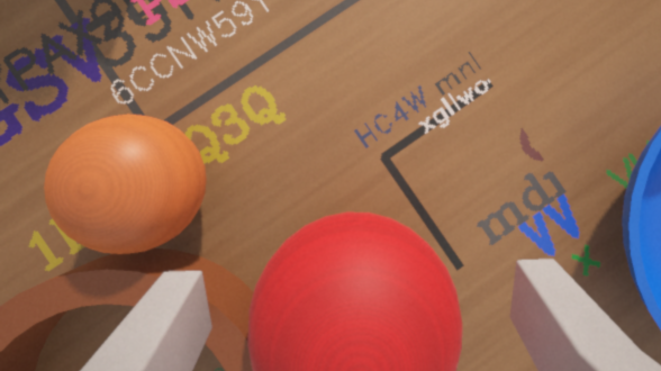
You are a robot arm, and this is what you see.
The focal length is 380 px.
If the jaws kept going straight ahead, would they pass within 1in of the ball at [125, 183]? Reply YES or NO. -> NO
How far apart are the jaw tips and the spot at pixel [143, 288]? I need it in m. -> 0.06m
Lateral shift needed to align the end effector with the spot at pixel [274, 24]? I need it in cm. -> left: 3cm
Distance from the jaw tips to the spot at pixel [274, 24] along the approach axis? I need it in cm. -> 6cm
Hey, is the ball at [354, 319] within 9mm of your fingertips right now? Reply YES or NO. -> NO
